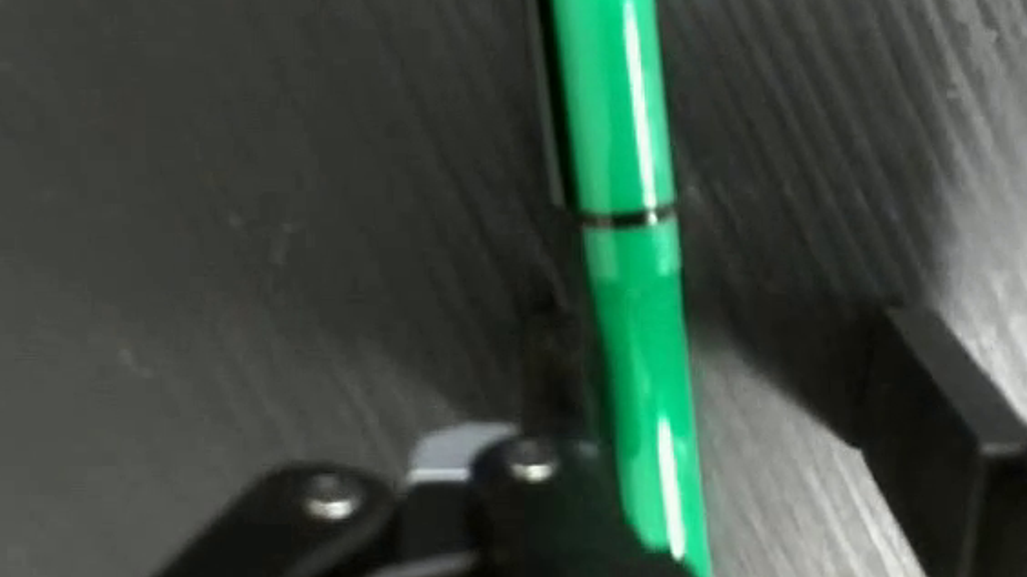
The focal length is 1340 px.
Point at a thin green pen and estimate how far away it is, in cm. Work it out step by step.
Pixel: (623, 102)
Opposite edges: (551, 170), (672, 158)
Apparent size = sqrt((672 - 551)^2 + (170 - 158)^2) = 122 px
True size ≈ 1.4 cm
Distance = focal length * true size / apparent size = 1340 * 1.4 / 122 = 15.4 cm
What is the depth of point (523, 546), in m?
0.110
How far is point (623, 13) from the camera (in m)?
0.149
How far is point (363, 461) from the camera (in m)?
0.173
